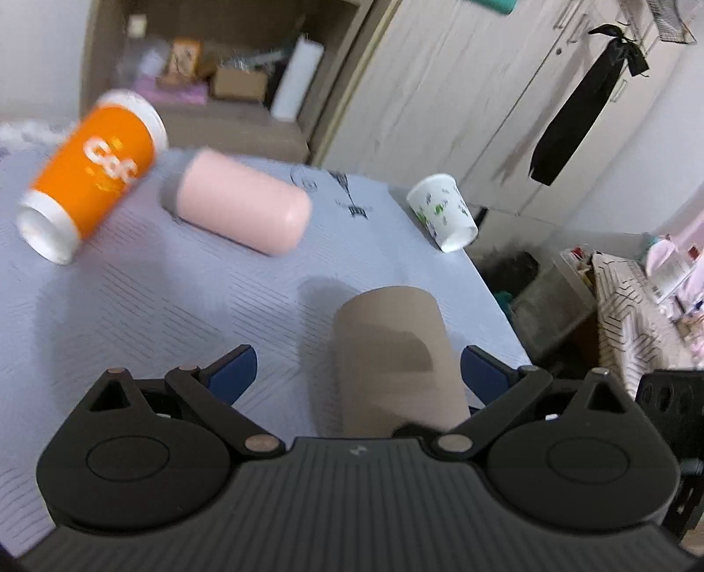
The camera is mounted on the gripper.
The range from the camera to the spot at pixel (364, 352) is 18 cm.
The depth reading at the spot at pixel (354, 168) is 67 cm.
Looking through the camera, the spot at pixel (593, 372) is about 8 cm away.
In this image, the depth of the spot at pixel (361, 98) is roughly 55 cm.
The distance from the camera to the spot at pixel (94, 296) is 17 cm.
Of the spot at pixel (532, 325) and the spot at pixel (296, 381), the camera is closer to the spot at pixel (296, 381).
